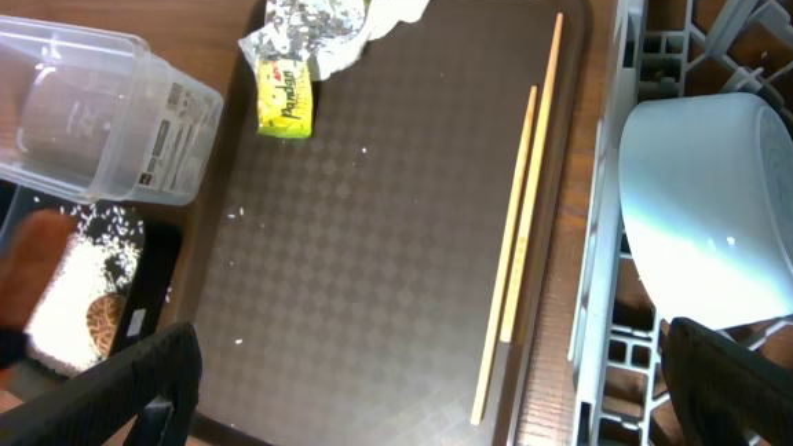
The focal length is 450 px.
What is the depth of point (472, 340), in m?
0.314
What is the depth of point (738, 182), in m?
0.171
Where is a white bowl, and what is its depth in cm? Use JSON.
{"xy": [720, 226], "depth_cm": 17.2}
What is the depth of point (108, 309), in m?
0.396
